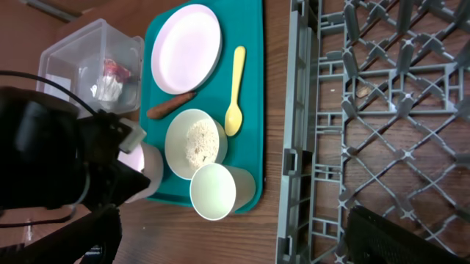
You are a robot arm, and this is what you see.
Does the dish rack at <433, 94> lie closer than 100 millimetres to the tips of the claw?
no
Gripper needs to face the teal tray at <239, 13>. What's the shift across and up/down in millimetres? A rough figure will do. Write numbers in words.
right: eight millimetres; up: eighty-seven millimetres
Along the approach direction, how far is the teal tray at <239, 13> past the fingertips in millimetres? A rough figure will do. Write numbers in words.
four hundred fifteen millimetres
